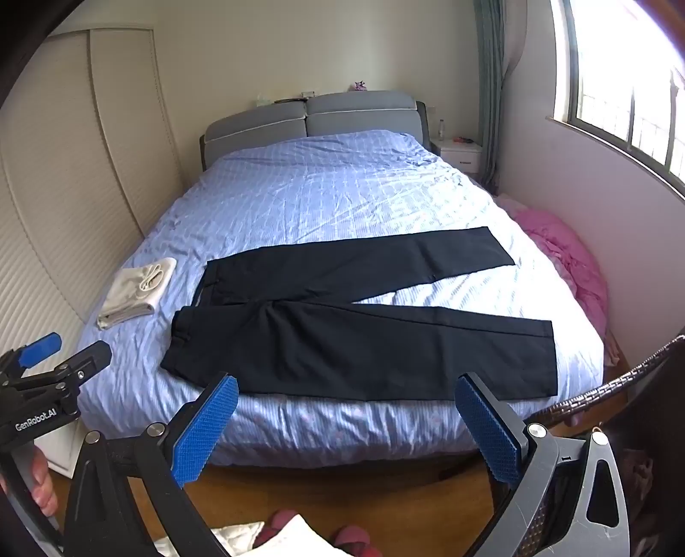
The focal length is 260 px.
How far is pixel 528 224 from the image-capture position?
137.0 cm

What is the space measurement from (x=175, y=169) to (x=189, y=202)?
4.162 ft

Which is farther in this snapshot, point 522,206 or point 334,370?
point 522,206

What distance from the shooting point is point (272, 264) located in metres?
0.73

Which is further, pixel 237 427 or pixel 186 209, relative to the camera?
pixel 186 209

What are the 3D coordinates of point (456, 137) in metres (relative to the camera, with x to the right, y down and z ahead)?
(1.055, -1.500, 2.046)

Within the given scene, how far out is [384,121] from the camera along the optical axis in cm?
170.4

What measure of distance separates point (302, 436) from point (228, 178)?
60.71 inches

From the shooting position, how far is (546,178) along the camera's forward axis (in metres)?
1.28

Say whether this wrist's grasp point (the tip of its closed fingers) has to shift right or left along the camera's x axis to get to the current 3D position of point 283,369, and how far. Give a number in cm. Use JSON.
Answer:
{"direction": "left", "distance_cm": 13.1}

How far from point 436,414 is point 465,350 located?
146 mm

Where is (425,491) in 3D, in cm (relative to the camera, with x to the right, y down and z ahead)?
(27.4, 68.5, 68.8)

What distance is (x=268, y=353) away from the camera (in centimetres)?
53.8

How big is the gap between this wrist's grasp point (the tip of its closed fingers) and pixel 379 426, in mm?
401

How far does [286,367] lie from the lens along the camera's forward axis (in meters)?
0.51

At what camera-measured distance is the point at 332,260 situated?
28.67 inches

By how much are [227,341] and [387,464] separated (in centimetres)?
68.4

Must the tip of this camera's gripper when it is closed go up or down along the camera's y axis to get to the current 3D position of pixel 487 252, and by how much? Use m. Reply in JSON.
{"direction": "up", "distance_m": 0.161}

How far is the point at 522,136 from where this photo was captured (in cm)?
137.9

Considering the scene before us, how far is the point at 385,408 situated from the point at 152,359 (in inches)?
23.60

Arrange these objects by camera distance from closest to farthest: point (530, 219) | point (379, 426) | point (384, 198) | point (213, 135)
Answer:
1. point (379, 426)
2. point (384, 198)
3. point (530, 219)
4. point (213, 135)

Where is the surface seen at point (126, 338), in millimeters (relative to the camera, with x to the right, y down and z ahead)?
(-694, 141, 603)

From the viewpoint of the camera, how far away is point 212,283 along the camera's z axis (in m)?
0.71

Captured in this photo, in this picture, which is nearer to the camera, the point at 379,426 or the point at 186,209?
the point at 379,426

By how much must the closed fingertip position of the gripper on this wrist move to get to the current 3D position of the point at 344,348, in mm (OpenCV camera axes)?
(-5, 77, 404)

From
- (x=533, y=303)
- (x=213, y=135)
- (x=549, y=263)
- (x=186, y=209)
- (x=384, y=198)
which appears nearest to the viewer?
(x=533, y=303)

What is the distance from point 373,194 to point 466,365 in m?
0.78
